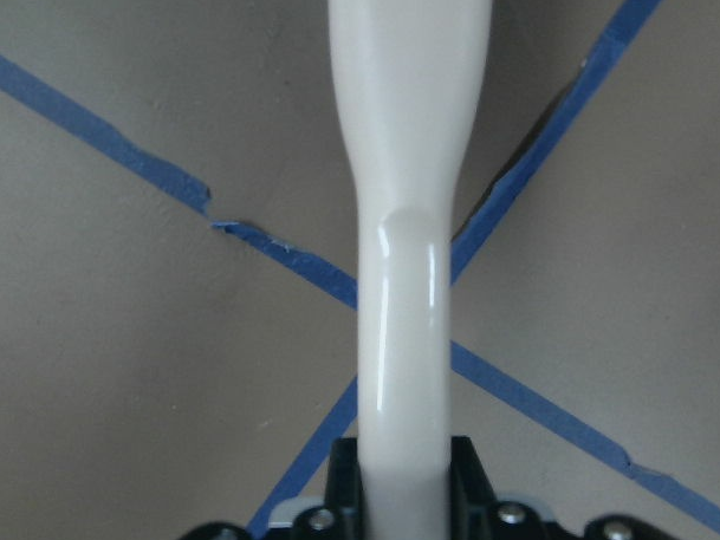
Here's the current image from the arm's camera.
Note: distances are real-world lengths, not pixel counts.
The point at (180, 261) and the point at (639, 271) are 16.3 cm apart.
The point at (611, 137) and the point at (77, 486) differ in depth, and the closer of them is the point at (611, 137).
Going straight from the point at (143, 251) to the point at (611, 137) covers 16.4 cm.
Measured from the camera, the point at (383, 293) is 13.5 cm away.
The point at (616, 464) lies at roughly 21.7 cm from the camera.
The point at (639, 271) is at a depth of 19.6 cm.
